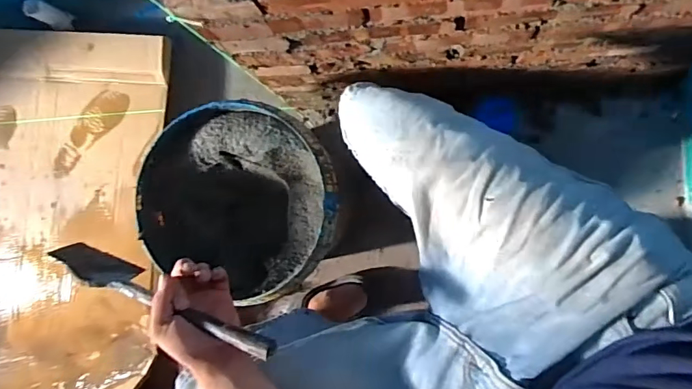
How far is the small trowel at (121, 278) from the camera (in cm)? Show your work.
Opposite edges: (54, 250), (277, 347)
Real span ≈ 28.2 cm
Span in the image = √((277 - 54)² + (347 - 250)²) = 243 px
Focal length ≈ 470 px
Distance = focal length · real span / span in the image = 470 · 28.2 / 243 = 54.5 cm
